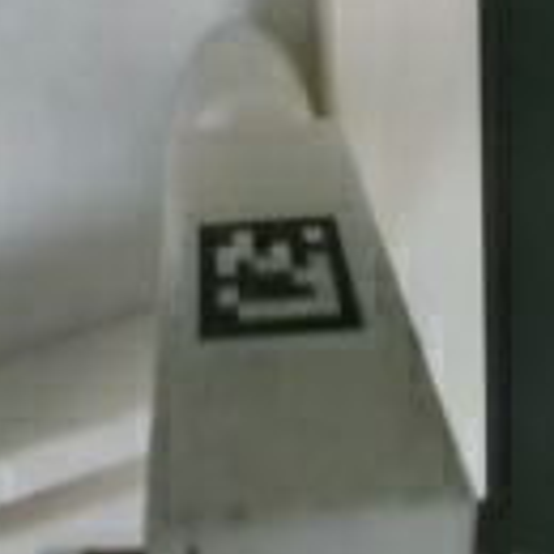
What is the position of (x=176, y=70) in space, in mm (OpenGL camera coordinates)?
(-22, 26, -147)

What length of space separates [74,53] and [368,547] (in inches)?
4.05

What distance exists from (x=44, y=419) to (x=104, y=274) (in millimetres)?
23

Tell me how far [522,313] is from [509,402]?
0.015 metres

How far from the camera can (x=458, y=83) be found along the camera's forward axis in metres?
0.127

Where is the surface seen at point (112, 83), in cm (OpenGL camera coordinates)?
(-3.6, 2.4, -14.6)

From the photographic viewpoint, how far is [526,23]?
0.157 metres

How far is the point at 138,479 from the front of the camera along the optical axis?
14.7 centimetres

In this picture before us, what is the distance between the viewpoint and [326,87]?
0.139m

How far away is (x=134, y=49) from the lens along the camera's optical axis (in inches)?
5.69

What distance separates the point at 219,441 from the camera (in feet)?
0.223

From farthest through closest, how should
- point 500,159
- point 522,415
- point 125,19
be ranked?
1. point 522,415
2. point 500,159
3. point 125,19

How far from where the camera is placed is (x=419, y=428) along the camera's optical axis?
0.232 feet

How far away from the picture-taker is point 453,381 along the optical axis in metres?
0.145

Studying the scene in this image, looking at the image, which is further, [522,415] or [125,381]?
[522,415]

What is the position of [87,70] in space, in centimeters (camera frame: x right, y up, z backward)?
(-4.1, 2.5, -14.5)

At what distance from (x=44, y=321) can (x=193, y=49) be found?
0.052 meters

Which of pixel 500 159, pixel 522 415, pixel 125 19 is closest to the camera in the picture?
pixel 125 19

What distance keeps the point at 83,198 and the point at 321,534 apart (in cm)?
10.3

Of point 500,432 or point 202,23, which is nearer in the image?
point 202,23

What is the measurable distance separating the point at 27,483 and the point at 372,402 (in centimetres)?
9.9

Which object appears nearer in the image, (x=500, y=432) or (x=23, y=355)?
(x=23, y=355)

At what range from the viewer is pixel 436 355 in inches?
5.65
